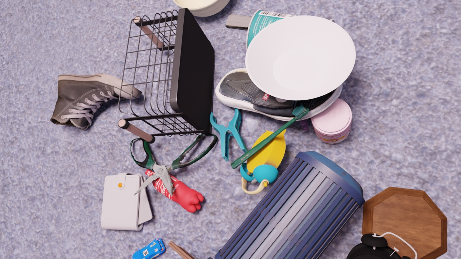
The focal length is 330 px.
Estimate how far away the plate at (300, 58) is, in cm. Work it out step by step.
Edge pixels: (245, 57), (356, 57)
Real span parallel to the image plane ≈ 18.5 cm
Span in the image = 356 - 245 = 111 px
Depth = focal length * real span / span in the image = 330 * 18.5 / 111 = 55.0 cm
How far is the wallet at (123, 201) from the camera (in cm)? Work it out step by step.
Edge pixels: (126, 172), (126, 230)
Real span parallel to the image plane ≈ 12.1 cm
Span in the image = 230 - 172 = 58 px
Depth = focal length * real span / span in the image = 330 * 12.1 / 58 = 68.8 cm
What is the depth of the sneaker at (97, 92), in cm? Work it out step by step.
Edge pixels: (57, 93), (141, 93)
Real span parallel to the image plane ≈ 19.3 cm
Span in the image = 141 - 57 = 84 px
Depth = focal length * real span / span in the image = 330 * 19.3 / 84 = 75.8 cm
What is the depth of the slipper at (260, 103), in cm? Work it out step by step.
Edge pixels: (217, 85), (330, 105)
Real span parallel to the image plane ≈ 21.3 cm
Span in the image = sqrt((330 - 217)^2 + (105 - 85)^2) = 115 px
Depth = focal length * real span / span in the image = 330 * 21.3 / 115 = 61.1 cm
